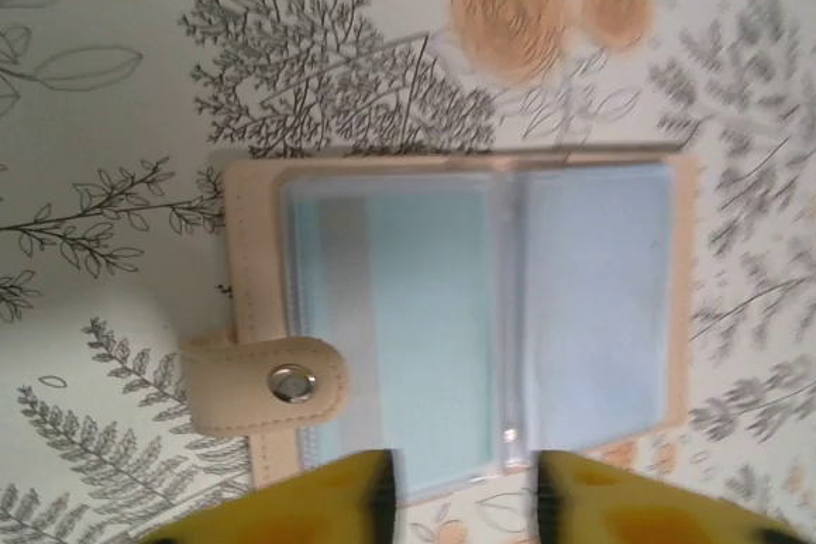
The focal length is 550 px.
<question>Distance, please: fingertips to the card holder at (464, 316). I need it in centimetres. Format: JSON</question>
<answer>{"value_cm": 7.0}</answer>
